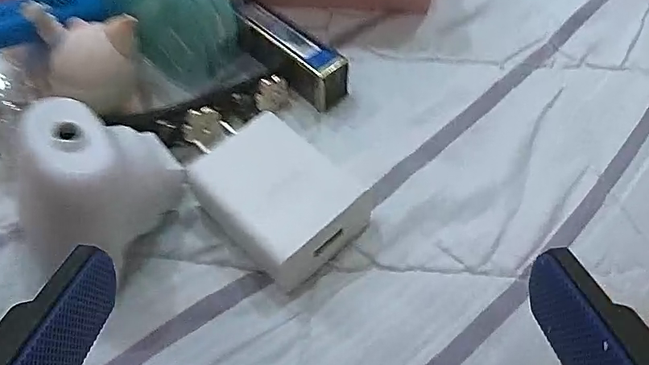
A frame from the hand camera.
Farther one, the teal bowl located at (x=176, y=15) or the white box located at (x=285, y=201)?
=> The teal bowl is deeper.
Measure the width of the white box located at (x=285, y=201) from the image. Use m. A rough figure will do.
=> Close to 0.05 meters.
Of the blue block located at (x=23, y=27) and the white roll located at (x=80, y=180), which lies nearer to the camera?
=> It's the white roll.
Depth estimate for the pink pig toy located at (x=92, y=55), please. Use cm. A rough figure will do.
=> 18 centimeters from the camera.
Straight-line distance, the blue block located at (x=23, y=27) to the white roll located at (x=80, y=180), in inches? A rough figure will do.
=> Close to 4 inches.
